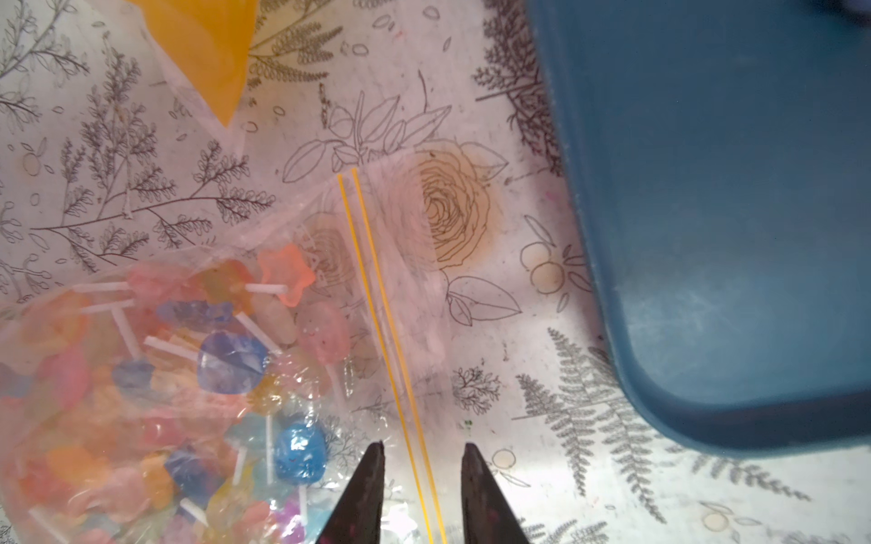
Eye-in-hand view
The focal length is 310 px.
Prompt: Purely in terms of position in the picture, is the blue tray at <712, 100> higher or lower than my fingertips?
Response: The blue tray at <712, 100> is higher in the picture.

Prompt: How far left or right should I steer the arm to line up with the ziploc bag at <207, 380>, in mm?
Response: Roughly 82 millimetres left.

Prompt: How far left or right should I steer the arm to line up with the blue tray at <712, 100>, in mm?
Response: Roughly 76 millimetres right.

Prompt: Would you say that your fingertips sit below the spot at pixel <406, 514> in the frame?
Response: No.

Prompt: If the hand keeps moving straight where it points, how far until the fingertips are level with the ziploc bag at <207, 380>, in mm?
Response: It's 25 millimetres.

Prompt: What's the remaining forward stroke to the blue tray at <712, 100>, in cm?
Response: The blue tray at <712, 100>: 3.0 centimetres.

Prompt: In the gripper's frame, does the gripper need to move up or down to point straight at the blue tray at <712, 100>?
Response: Shift up.

